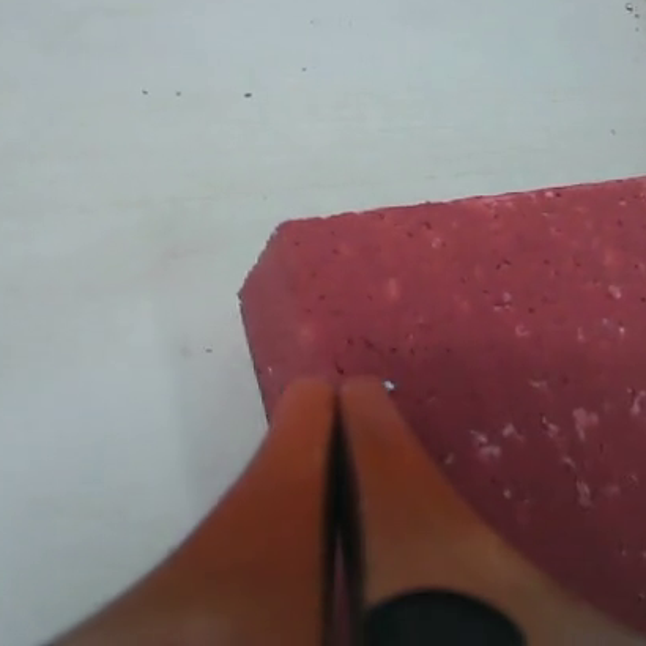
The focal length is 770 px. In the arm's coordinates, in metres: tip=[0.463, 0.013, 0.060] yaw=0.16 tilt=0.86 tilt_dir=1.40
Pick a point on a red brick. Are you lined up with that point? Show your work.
Red brick: pixel (608, 353)
Going straight down, the gripper lands at: (223, 494)
Offset right in the image ≈ 0.074 m
Offset up in the image ≈ 0.028 m
Image right, in the arm's axes = (cos(yaw), sin(yaw)) = (cos(0.16), sin(0.16)) = (0.987, 0.159)
Image up, in the arm's axes = (-sin(yaw), cos(yaw)) = (-0.159, 0.987)
Move = offset right × image right + offset up × image up = 0.074 × (0.987, 0.159) + 0.028 × (-0.159, 0.987) = (0.069, 0.039) m
New position = tip + move = (0.463, 0.013) + (0.069, 0.039) = (0.532, 0.052) m
Distance to move = √(0.069² + 0.039²) = 0.079 m
Lined up (within 0.02 m)? 0.079 ≥ 0.02, so no
